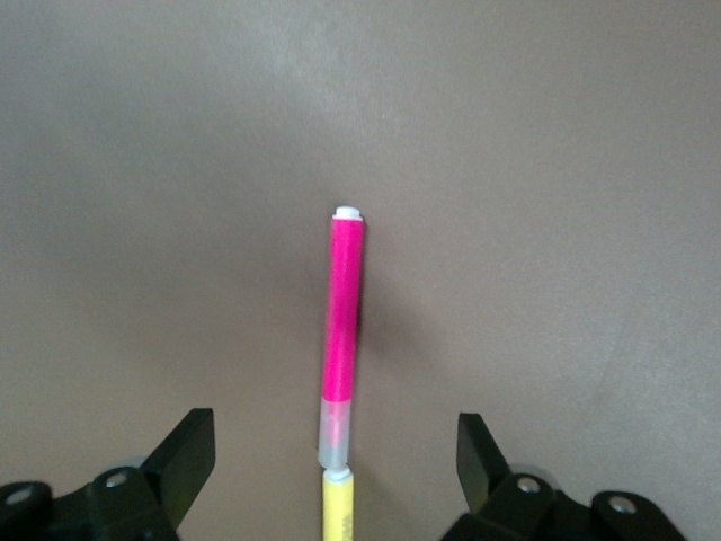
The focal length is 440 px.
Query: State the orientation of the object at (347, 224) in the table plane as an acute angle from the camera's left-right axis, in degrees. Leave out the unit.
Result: 86
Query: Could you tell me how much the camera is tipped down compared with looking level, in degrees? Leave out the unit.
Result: 79
